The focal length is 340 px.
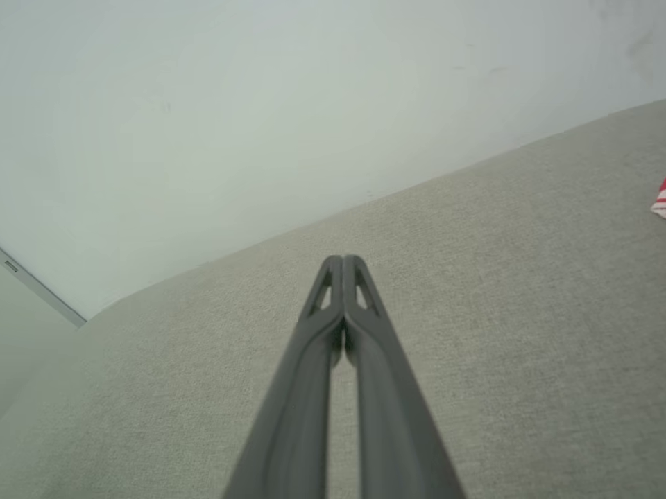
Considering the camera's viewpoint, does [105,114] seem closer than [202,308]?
No

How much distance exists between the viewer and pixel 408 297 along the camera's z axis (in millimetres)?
298

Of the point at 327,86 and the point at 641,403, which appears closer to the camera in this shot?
the point at 641,403

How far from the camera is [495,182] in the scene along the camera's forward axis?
1.261 feet

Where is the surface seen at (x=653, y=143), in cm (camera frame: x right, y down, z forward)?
(31.9, -10.5, 31.5)

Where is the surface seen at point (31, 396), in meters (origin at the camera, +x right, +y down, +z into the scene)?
(-0.475, 0.231, 0.521)

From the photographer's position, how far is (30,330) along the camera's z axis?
96.9 cm

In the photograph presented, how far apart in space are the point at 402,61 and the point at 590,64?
29.2 centimetres

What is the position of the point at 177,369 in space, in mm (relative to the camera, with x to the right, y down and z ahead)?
(-172, 134, 377)

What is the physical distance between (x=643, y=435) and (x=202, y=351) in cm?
37.5

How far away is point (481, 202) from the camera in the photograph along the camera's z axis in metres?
0.36

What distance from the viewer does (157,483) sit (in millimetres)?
275

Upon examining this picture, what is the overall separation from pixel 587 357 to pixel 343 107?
52.2 centimetres

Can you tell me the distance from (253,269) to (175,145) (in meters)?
0.36

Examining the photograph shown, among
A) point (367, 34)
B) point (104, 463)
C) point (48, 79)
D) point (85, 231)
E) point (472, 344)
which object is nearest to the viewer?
point (472, 344)

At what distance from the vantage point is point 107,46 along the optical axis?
58.3 cm

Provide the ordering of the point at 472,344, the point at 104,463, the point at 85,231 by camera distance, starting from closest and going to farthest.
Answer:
the point at 472,344, the point at 104,463, the point at 85,231

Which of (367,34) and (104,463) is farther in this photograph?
(367,34)

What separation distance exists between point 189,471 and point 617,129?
21.51 inches

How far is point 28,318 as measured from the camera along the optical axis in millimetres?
967

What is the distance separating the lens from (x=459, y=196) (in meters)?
0.40

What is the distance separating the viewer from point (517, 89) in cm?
53.5

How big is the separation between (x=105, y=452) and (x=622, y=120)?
66.6 cm
